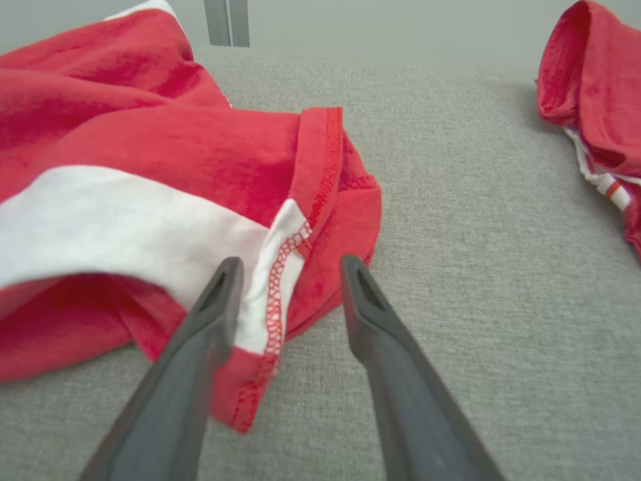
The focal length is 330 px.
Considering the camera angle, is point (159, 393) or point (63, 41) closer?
point (159, 393)

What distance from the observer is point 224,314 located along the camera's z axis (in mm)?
80

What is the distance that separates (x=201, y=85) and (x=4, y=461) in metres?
0.191

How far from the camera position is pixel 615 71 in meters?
0.230

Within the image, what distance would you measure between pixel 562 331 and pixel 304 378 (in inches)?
4.13

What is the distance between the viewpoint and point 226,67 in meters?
0.270

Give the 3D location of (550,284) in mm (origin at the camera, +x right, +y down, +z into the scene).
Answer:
(99, 19, 154)

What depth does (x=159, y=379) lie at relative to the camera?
0.062 meters

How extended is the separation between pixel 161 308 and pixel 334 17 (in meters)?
0.628

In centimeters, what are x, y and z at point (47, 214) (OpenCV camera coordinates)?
(-8.0, -0.8, 8.7)

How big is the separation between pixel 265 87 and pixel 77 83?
0.474 ft

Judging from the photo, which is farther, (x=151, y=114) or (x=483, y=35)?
(x=483, y=35)

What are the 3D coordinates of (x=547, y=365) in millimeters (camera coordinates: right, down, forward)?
(84, 46, 132)

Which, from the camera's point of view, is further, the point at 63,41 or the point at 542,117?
the point at 542,117

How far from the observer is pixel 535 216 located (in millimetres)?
180

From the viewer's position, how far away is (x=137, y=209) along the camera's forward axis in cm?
9.3

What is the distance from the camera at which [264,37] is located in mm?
594

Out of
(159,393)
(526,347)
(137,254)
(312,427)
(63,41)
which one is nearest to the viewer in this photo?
(159,393)

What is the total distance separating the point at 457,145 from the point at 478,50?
52.1 cm

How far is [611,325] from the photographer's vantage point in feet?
0.477

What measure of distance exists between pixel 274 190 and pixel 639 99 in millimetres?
254

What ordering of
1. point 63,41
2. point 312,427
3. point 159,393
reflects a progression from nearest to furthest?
1. point 159,393
2. point 312,427
3. point 63,41

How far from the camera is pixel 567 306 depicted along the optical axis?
0.149 meters
